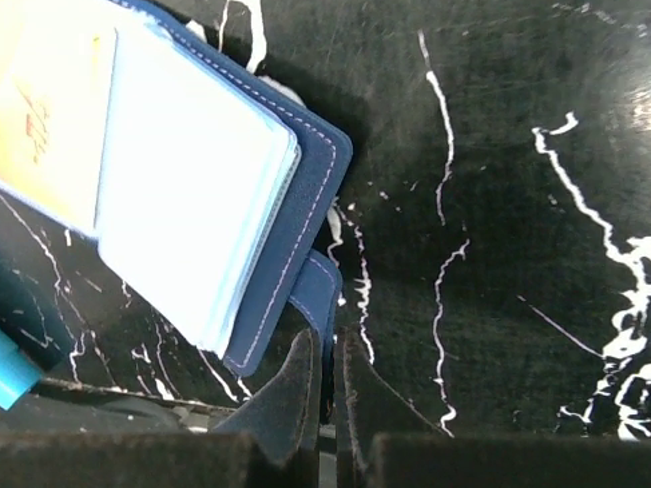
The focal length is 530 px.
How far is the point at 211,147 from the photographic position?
0.156 m

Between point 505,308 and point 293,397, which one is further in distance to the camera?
point 505,308

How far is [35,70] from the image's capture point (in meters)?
0.183

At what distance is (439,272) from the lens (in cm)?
16.7

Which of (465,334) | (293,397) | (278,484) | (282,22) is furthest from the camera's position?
(465,334)

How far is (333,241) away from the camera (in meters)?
0.178

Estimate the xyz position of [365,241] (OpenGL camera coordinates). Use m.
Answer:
(0.013, 0.001, -0.173)

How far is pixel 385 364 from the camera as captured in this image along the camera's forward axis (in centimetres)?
19.4

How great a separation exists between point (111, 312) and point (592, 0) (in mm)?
220

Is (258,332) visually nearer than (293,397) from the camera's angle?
No

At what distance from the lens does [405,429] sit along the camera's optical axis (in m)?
0.078

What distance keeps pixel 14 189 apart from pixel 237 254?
4.55 inches

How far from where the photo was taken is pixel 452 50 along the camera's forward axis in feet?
0.448

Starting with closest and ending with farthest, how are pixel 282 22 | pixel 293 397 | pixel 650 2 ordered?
pixel 293 397 → pixel 650 2 → pixel 282 22

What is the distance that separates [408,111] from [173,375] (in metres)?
0.171

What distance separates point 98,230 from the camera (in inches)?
7.91

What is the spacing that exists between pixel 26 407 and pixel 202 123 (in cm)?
27.2

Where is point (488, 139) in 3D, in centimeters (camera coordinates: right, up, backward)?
(4.4, 2.8, -14.3)

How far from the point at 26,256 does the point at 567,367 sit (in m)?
0.238

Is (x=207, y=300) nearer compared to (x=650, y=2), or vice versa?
(x=650, y=2)

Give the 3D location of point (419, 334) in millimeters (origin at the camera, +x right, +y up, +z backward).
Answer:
(33, -32, -182)

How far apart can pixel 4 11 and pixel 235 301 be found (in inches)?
4.81

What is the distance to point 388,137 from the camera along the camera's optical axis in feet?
0.505
